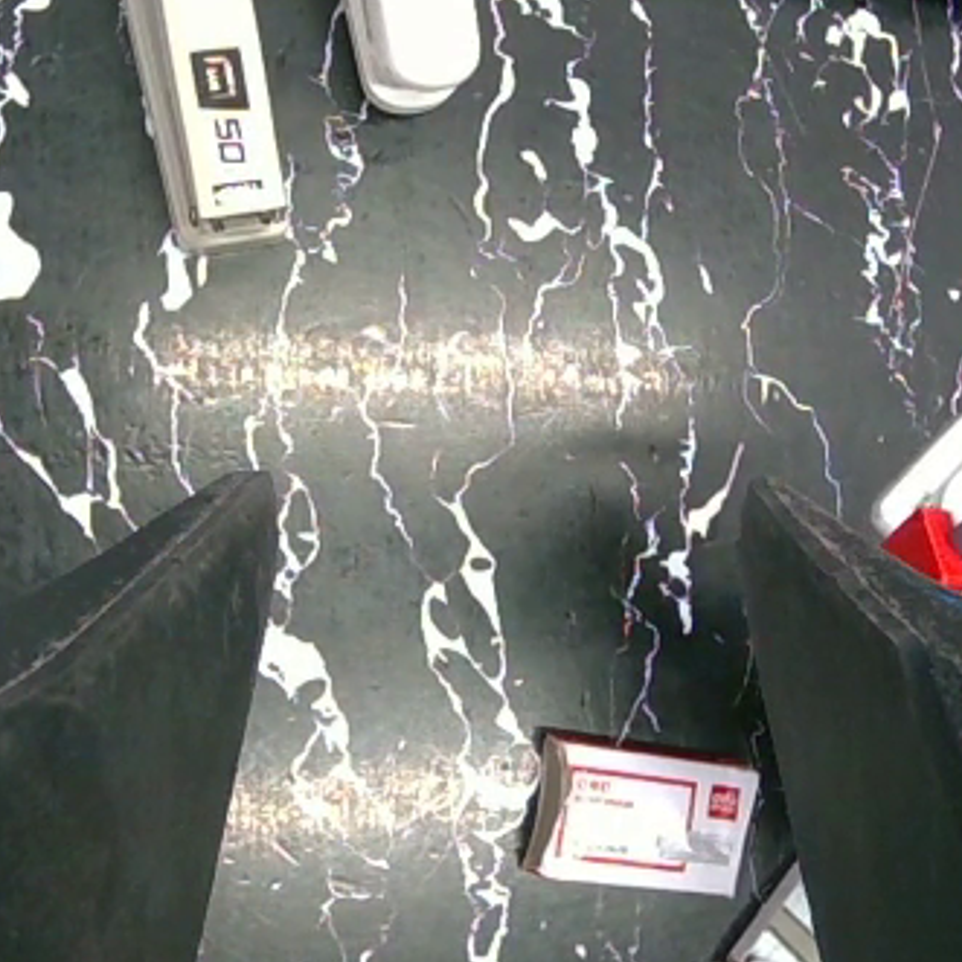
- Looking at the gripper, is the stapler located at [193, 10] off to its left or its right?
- left
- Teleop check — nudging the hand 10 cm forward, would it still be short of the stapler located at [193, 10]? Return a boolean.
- true
